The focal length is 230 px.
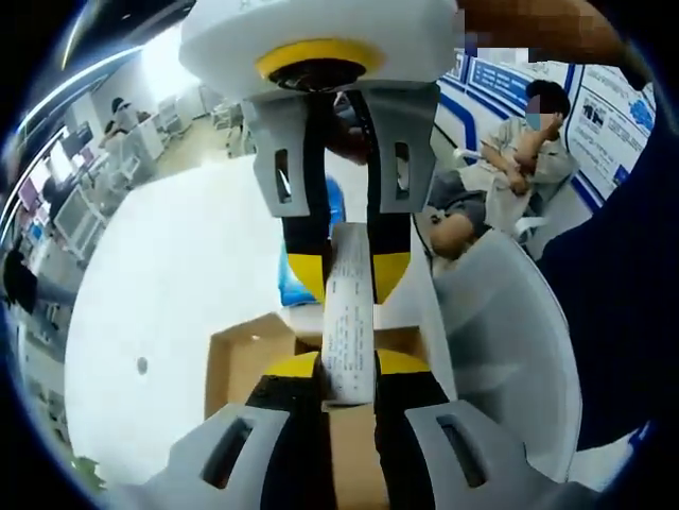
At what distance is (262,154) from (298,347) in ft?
0.748

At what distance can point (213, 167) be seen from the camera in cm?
65.7

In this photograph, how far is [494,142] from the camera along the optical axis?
2.871 ft

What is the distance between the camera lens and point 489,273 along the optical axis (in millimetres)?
292

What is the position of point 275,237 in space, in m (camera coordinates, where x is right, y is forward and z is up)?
(-0.153, 0.456, 0.033)

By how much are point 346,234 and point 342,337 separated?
72 mm

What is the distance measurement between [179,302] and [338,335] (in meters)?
0.430

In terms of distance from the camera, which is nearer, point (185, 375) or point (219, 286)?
point (185, 375)

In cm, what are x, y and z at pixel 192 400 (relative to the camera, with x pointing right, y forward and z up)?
(-27.1, 25.5, -25.6)

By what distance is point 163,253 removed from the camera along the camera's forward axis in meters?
0.439

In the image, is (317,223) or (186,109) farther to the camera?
(186,109)

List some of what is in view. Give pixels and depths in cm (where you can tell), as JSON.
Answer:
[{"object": "white table", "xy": [170, 276], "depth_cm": 39.9}, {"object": "narrow white printed slip", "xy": [349, 319], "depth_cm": 12.3}, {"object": "person", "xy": [530, 138]}, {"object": "open brown cardboard shoe box", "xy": [239, 367], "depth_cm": 27.9}, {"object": "white mesh chair", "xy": [509, 329]}]

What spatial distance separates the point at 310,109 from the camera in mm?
83

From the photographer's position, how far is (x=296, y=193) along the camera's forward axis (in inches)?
4.15

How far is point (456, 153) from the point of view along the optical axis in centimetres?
104.6

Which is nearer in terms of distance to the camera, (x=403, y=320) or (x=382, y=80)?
(x=382, y=80)

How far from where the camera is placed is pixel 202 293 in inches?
14.86

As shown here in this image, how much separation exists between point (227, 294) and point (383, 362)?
378 millimetres
